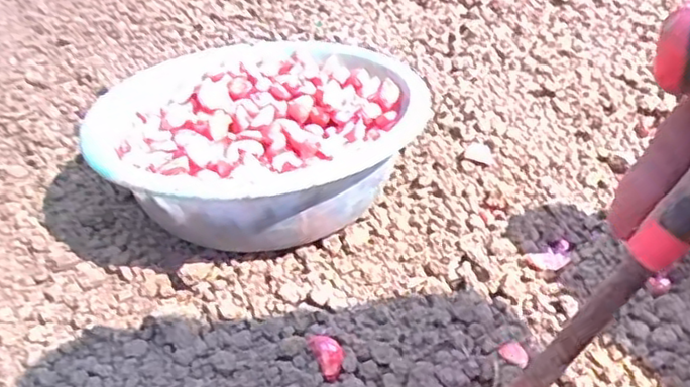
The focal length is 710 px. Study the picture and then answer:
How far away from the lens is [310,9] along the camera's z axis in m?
1.202

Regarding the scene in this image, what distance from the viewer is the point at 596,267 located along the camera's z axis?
60.8 cm

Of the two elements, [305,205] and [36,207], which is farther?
[36,207]

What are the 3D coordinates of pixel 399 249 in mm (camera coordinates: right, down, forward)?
(51, 52, 655)

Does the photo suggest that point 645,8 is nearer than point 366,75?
No

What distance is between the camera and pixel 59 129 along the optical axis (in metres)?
0.905

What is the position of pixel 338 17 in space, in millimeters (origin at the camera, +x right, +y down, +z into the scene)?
(-11, -288, 1163)

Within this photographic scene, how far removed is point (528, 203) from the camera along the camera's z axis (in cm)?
69.5

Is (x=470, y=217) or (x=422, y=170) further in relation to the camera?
(x=422, y=170)

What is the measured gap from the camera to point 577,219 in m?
0.665

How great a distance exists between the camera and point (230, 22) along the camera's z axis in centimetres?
119.1

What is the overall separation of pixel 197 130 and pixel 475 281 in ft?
1.073

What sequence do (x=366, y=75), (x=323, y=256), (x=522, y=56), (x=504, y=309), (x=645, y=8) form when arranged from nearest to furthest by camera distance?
1. (x=504, y=309)
2. (x=323, y=256)
3. (x=366, y=75)
4. (x=522, y=56)
5. (x=645, y=8)

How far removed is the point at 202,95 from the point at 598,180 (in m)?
0.419

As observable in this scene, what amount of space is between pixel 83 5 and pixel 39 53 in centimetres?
20.6

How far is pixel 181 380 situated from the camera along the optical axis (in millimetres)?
547

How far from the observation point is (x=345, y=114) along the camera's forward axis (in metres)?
0.707

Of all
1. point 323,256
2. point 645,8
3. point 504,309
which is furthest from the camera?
point 645,8

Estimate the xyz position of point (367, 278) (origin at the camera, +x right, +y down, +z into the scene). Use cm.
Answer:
(2.0, 7.5, 62.6)

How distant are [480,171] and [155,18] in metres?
0.710

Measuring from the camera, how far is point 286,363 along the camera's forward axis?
0.543 m

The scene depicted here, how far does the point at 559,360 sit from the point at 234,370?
34.3cm

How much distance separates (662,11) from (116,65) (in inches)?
33.07
